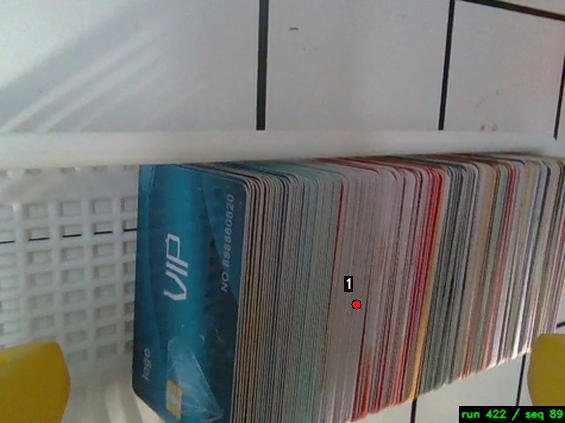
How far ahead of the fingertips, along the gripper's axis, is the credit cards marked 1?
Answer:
1.8 inches along the approach axis.
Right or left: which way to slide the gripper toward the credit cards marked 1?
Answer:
It's right for the credit cards marked 1.
